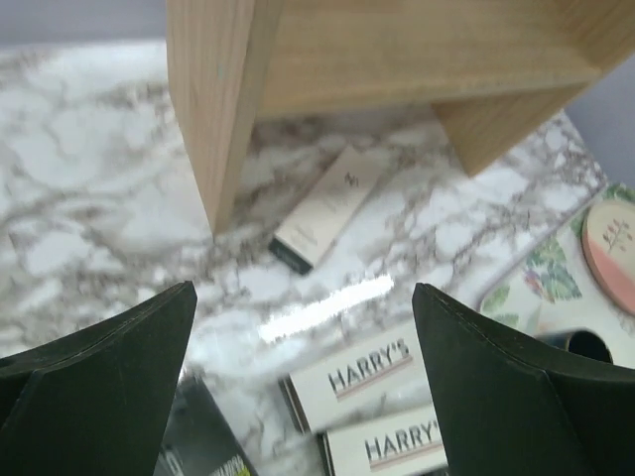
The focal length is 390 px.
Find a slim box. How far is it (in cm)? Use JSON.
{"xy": [327, 207], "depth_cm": 44.9}
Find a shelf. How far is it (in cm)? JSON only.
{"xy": [213, 99], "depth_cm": 29.1}
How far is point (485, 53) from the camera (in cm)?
34.2
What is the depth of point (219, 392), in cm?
37.6
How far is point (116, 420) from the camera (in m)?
0.092
